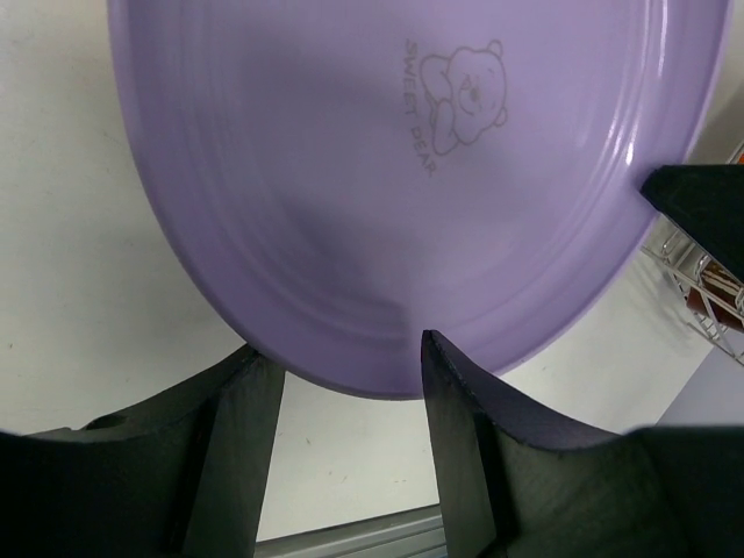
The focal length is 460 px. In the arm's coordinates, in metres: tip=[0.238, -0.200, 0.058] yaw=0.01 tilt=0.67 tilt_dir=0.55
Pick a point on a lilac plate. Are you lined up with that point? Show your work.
Lilac plate: pixel (370, 173)
Spot straight below the gripper: (344, 328)
Offset right in the image ≈ 0.018 m
Offset up in the image ≈ 0.047 m
Image right, in the arm's axes = (cos(yaw), sin(yaw)) = (cos(0.01), sin(0.01)) = (1.000, 0.010)
Image up, in the arm's axes = (-sin(yaw), cos(yaw)) = (-0.010, 1.000)
Move = offset right × image right + offset up × image up = 0.018 × (1.000, 0.010) + 0.047 × (-0.010, 1.000) = (0.018, 0.047) m
Goal = tip + move = (0.238, -0.200) + (0.018, 0.047) = (0.256, -0.153) m
Length of the move = √(0.018² + 0.047²) = 0.050 m
Lined up (within 0.02 m)? 0.050 ≥ 0.02, so no
